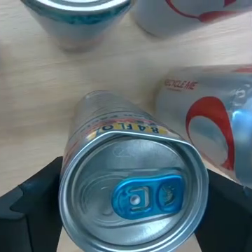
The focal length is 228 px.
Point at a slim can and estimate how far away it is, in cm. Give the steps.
Pixel: (122, 133)
Edges: (61, 171), (206, 171)
Apparent size = 206 - 61 = 145 px
Actual size ≈ 5.0 cm
Distance = focal length × actual size / apparent size = 228 × 5.0 / 145 = 7.9 cm
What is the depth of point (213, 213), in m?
0.074
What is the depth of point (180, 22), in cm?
13.7
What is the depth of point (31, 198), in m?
0.066
